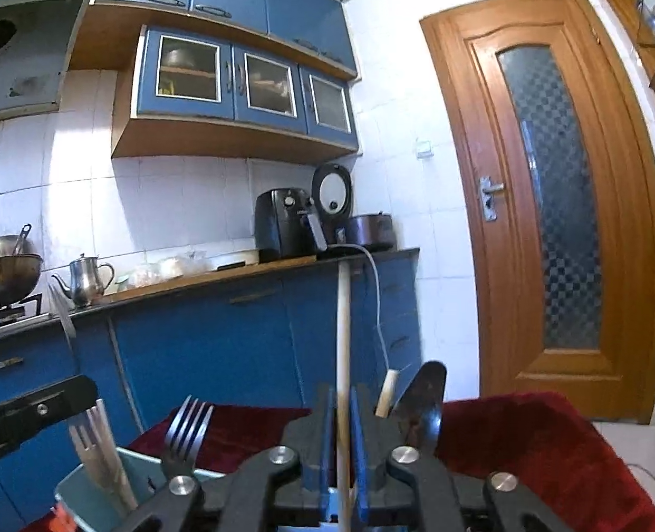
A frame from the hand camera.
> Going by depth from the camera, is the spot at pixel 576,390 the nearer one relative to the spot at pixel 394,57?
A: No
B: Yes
B
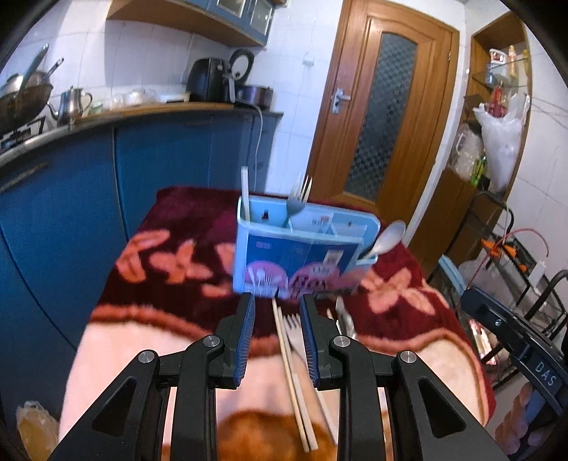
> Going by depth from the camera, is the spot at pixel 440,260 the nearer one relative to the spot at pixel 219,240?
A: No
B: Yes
A
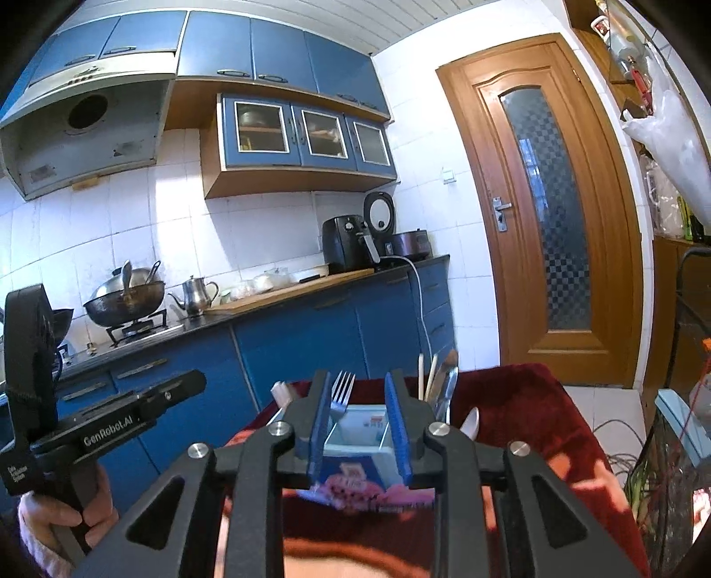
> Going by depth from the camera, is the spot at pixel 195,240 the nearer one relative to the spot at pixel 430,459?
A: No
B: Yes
A
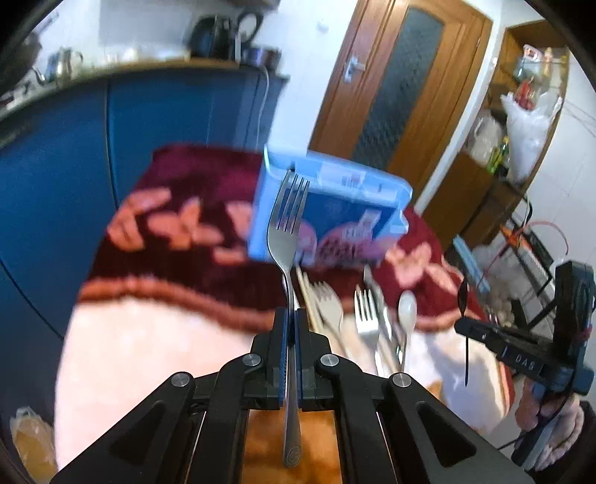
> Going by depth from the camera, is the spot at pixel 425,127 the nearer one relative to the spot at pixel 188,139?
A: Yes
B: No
B
